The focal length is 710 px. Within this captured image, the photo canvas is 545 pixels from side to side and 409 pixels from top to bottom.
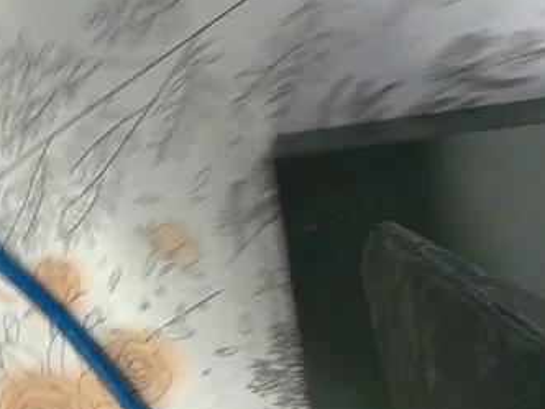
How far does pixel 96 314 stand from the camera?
236 millimetres

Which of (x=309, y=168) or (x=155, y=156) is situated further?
(x=155, y=156)

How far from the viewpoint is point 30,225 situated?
0.227 m

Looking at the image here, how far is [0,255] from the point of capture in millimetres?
231

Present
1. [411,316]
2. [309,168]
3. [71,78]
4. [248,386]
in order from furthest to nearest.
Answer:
1. [248,386]
2. [71,78]
3. [309,168]
4. [411,316]

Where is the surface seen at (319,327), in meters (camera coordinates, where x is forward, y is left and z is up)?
(0.203, -0.012, -0.034)

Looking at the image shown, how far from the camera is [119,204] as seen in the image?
0.223 m

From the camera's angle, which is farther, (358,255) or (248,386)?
(248,386)

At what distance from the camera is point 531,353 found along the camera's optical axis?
0.089m

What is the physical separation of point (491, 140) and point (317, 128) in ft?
0.160

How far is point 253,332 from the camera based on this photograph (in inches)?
9.23

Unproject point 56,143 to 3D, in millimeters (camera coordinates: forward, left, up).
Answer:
(217, 68, 19)

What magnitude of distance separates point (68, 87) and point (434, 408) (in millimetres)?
143

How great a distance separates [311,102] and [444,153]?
0.042 meters

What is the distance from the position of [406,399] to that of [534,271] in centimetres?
7.6

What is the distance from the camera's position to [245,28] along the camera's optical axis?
202mm

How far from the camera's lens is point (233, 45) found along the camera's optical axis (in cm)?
20.4

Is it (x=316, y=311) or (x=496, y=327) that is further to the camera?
(x=316, y=311)

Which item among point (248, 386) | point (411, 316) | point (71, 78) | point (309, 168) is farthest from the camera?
point (248, 386)

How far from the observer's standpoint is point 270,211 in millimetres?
220

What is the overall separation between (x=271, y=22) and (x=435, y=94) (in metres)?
0.050

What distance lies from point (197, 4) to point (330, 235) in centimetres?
7.5

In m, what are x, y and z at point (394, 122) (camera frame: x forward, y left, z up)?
(0.202, -0.033, 0.023)
